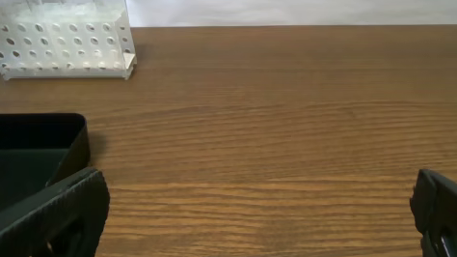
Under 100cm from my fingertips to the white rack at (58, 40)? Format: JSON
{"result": true}
